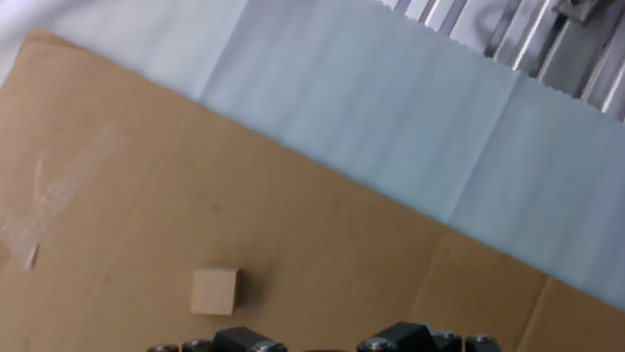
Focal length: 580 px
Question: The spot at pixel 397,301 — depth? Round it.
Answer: About 44 centimeters.

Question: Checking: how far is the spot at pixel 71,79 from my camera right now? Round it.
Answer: About 45 centimeters.

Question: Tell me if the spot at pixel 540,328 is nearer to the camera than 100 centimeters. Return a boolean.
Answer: True

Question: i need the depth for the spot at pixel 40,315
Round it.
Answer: About 44 centimeters.

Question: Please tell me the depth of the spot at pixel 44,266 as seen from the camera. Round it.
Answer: About 44 centimeters.

